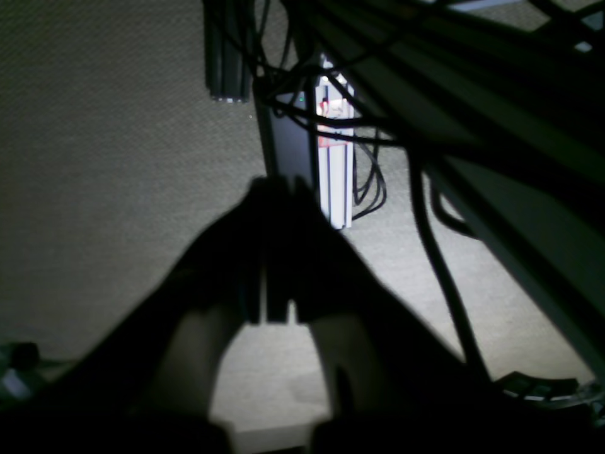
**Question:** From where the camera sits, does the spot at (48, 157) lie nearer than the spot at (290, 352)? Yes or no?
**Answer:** yes

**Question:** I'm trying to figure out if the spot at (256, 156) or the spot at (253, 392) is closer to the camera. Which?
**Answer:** Going with the spot at (256, 156).

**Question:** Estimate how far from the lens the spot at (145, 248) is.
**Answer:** The spot at (145, 248) sits about 74.5cm away.

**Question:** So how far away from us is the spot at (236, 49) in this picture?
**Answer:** 48.6cm or so.

